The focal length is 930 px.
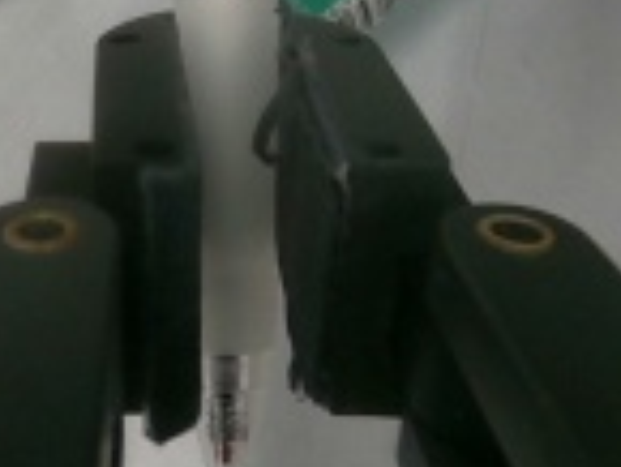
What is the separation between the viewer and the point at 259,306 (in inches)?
4.00

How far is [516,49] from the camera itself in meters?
0.172

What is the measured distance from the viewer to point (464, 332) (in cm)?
7.5

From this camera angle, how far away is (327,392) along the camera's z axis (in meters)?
0.090

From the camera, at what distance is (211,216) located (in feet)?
0.326

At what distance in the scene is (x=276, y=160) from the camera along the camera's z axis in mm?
99

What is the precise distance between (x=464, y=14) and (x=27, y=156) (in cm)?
8.3

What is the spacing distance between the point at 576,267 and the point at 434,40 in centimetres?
9.9

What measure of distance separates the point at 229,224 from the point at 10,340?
39mm

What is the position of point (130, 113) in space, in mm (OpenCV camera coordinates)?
(-17, -11, 86)

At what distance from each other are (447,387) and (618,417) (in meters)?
0.020

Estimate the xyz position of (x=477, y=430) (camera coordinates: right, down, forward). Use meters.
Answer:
(0.013, 0.016, 0.078)

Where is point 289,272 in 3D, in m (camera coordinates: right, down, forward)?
(-0.003, 0.004, 0.096)

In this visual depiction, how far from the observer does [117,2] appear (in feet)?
0.549

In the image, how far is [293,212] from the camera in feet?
0.308

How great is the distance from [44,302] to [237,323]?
3.6cm

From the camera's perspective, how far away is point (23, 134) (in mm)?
161
